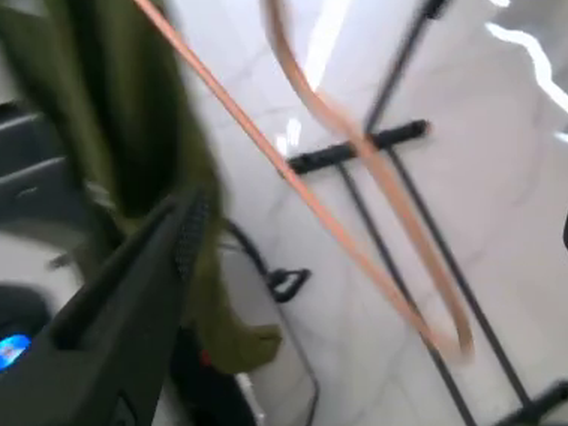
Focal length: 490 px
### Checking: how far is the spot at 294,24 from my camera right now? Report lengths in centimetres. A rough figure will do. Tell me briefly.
In this image, the depth of the spot at 294,24 is roughly 131 cm.

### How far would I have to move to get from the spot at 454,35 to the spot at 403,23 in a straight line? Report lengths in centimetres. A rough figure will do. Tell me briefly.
The 3D distance between the spot at 454,35 and the spot at 403,23 comes to 16 cm.

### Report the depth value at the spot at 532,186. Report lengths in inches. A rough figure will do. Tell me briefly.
The spot at 532,186 has a depth from the camera of 47 in.

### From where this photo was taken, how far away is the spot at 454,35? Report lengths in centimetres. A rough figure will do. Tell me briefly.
Along the camera's viewing axis, the spot at 454,35 is 137 cm out.

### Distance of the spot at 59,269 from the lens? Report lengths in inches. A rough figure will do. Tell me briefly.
Looking through the camera, the spot at 59,269 is about 12 in away.

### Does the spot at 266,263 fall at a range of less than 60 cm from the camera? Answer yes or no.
No.

